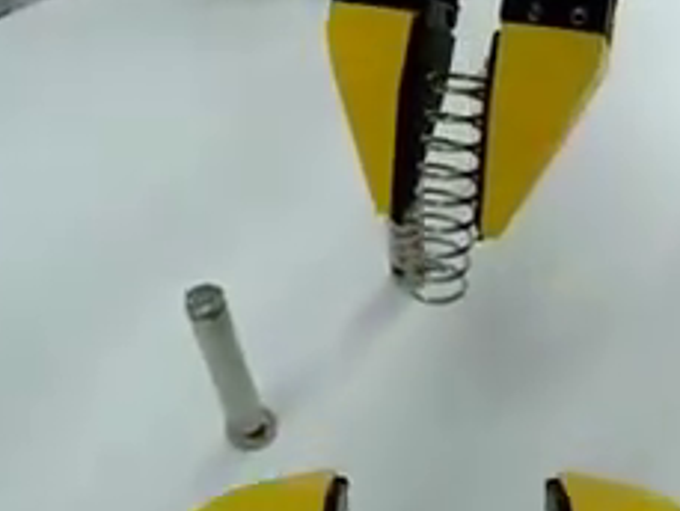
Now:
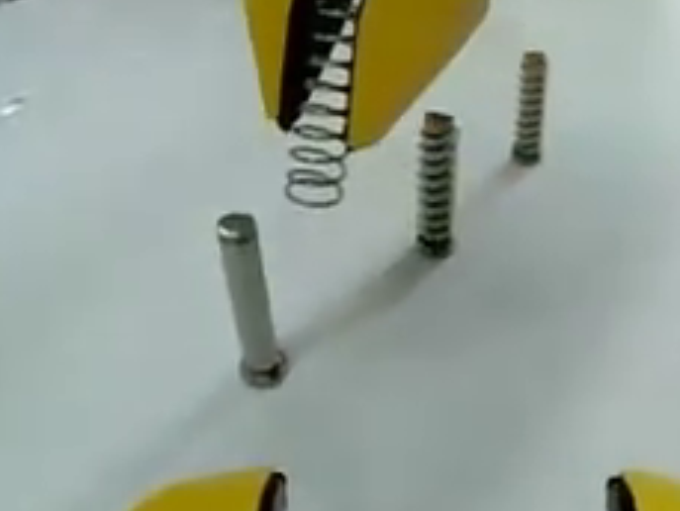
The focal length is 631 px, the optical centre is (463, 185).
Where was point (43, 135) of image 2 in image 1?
[4, 185]
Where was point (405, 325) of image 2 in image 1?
[393, 367]
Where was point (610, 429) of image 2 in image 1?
[611, 457]
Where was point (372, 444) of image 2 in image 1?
[375, 498]
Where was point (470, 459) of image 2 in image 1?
[475, 504]
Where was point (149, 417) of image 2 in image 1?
[149, 491]
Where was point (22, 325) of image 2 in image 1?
[7, 401]
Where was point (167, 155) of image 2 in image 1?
[131, 198]
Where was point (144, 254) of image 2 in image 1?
[119, 312]
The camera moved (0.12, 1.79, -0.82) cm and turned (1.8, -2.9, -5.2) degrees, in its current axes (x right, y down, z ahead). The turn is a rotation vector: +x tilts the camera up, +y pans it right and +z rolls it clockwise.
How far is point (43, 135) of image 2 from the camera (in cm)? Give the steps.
Match in image 1: (4, 185)
Lens distortion: too large to triangulate
Depth by eye ≈ 35.6 cm
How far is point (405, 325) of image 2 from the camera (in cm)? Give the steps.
Match in image 1: (393, 367)
Lens distortion: small
Corrected for the turn = (393, 367) rotated by (-1.8, 2.9, 5.2) degrees = (407, 382)
Parallax in y = 382 − 325 = 57 px
Pixels from centre = 382 − 185 = 197 px
Depth = (focal length × move down − pixels from centre × move ahead) / parallax = (631 × 1.79 − 197 × (-0.82)) / 57 = (1129.49 − (-161.54)) / 57 = 1291.03 / 57 = 22.6 cm
